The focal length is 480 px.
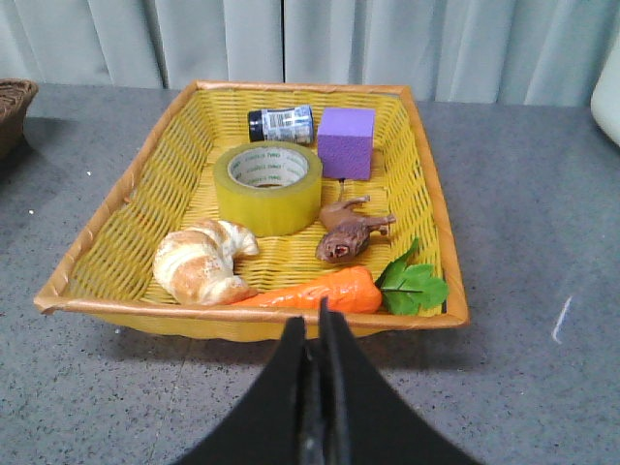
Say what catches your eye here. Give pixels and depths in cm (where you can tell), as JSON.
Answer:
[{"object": "purple block", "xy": [346, 142], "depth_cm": 51.7}, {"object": "brown toy animal", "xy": [351, 233], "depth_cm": 42.1}, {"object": "carrot", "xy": [320, 292]}, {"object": "yellow tape roll", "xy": [268, 187]}, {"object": "dark-capped bottle", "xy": [282, 125], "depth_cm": 57.3}, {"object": "yellow basket", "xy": [131, 189], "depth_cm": 45.3}]

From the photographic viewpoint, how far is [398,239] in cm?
44.6

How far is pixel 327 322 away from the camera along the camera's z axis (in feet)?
0.35

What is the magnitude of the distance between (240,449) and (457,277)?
30.4 cm

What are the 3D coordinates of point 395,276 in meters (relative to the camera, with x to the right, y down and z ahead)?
(0.070, 0.044, 0.377)

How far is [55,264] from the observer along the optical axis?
45.0cm

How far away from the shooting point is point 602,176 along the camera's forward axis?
1.902 ft

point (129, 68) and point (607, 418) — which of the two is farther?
point (129, 68)

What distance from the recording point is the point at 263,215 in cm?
45.1

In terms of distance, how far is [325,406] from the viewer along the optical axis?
0.10 m

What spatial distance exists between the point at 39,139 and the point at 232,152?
1.002 ft

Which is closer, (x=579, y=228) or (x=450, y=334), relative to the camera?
(x=450, y=334)

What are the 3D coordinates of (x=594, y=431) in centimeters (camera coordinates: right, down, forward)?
(19.6, 14.4, 32.8)

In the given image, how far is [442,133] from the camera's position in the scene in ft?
2.19

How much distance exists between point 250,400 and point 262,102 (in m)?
0.56

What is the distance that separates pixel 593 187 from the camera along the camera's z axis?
22.13 inches

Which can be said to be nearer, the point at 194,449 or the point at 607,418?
the point at 194,449

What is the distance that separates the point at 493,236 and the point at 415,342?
169mm
